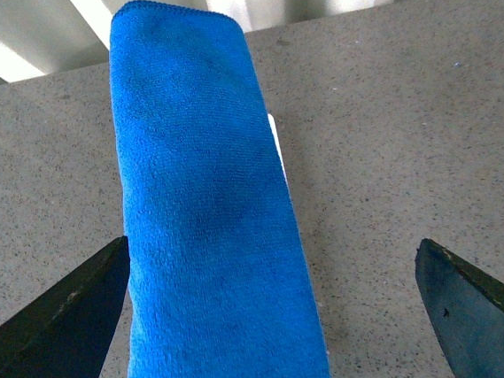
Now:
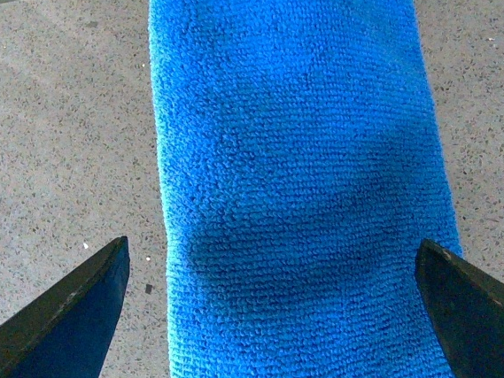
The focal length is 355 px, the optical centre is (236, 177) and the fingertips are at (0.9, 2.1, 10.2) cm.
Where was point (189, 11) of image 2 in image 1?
[130, 72]
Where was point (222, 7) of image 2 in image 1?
[147, 70]
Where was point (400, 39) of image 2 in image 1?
[245, 82]
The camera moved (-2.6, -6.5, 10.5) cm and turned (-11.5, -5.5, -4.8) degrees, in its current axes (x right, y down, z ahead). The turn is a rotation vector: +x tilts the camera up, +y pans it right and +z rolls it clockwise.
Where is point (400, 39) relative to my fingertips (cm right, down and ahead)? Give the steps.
Same point in image 1: (245, 82)
Lens distortion: small
Without the rotation = (245, 82) rotated by (11.5, 5.5, 4.8) degrees = (293, 2)
Shift in x = 293 - 400 = -107 px
Pixels from centre = 293 - 236 = 57 px
Depth = (focal length * move right - pixels from centre * move ahead) / shift = (355 * (-2.6) - 57 * 10.5) / (-107) = (-923 - 598.5) / (-107) = -1521.5 / (-107) = 14.2 cm
Right of the camera ~ 6.7 cm
Down from the camera ~ -5.6 cm
From the fingertips = (right, down, depth) - fingertips = (6.7, -5.6, 14.2) - (0.9, 2.1, 10.2) = (5.8, -7.7, 4.0) cm
If I closed now, would that point be between the fingertips? no
